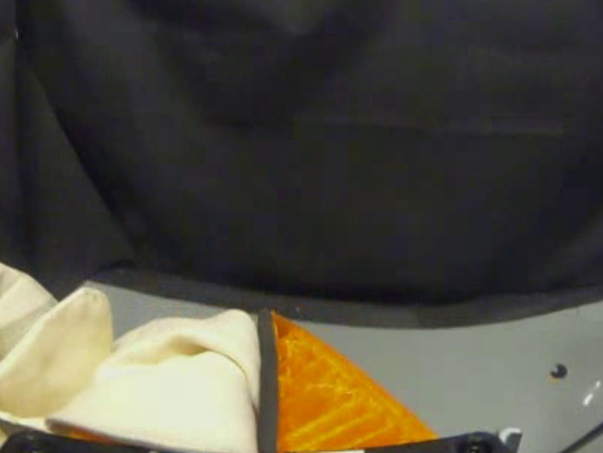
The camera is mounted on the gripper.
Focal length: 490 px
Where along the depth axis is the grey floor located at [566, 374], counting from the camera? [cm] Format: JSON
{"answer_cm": 82.2}
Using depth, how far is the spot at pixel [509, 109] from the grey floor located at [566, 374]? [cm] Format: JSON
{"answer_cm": 60.7}
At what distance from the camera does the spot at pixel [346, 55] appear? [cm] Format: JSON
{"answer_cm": 76.5}
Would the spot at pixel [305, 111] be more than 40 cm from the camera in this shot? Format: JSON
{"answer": true}
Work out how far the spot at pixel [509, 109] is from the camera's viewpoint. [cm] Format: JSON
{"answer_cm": 77.0}
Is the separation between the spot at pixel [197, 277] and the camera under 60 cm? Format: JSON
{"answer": false}
